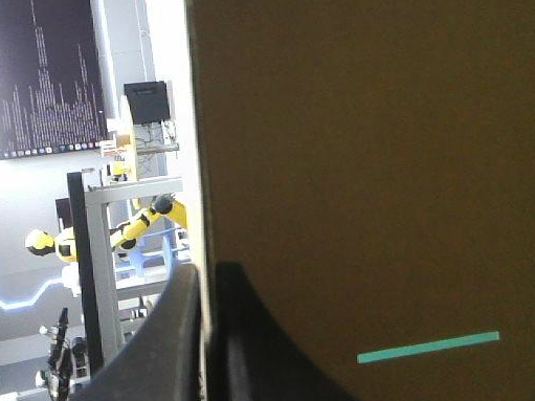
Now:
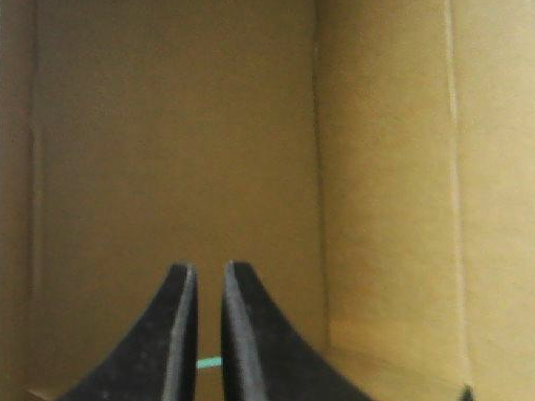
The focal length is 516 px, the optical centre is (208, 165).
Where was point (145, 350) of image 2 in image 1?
on the gripper
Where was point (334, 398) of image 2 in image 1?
on the gripper
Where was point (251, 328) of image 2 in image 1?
on the gripper
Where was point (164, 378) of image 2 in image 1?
on the gripper
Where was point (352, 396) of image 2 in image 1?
on the gripper
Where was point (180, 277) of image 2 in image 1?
on the gripper
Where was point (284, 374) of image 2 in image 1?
on the gripper
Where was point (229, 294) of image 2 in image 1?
on the gripper
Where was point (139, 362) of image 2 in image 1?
on the gripper
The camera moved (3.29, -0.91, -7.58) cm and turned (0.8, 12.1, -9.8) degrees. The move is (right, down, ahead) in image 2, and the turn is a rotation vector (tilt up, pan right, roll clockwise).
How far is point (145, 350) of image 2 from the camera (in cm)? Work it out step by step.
In image 1: it moves with the camera, so can't triangulate
Depth by eye ≈ 8.0 cm
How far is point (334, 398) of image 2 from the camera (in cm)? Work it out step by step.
In image 1: it moves with the camera, so can't triangulate
Depth by eye ≈ 6.8 cm
